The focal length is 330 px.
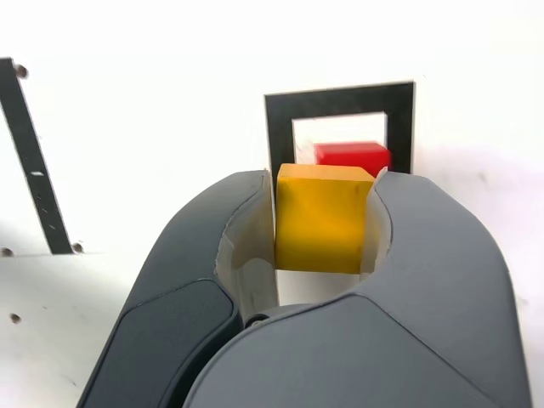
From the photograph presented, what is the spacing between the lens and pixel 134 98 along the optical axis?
0.23 meters

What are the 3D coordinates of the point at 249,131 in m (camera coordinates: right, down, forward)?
(-0.014, -0.051, 0.230)

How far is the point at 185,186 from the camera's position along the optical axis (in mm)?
246

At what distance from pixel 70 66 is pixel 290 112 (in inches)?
6.05

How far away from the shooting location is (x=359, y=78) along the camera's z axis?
21.3 cm

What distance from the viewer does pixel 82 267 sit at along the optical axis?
276 mm

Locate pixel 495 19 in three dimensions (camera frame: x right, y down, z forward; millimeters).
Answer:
(136, -110, 197)

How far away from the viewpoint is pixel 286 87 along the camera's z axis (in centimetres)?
21.9

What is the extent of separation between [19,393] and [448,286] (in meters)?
0.42

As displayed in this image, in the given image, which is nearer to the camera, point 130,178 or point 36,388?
point 130,178

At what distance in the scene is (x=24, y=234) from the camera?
0.27 m

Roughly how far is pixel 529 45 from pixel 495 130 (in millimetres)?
51

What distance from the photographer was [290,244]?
0.12 m

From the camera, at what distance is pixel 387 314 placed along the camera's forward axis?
6.0 centimetres

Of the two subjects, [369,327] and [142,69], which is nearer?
[369,327]

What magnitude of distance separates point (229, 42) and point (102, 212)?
0.16 metres

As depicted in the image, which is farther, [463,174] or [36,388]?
[36,388]

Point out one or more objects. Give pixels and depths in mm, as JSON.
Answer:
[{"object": "yellow cube", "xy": [320, 220], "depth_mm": 123}]
